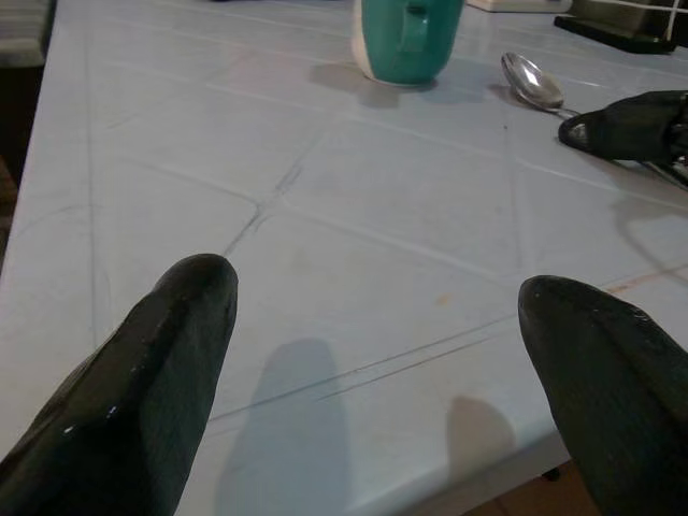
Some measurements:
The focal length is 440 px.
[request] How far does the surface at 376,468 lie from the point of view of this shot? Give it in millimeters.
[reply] 111 mm
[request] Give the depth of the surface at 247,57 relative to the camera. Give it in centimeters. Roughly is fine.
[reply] 37 cm
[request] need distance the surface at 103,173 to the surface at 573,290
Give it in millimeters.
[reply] 203 mm
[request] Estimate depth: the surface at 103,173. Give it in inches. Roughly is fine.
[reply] 8 in
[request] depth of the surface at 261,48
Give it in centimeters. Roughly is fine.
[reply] 39 cm
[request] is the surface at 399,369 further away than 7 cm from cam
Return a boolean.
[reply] true
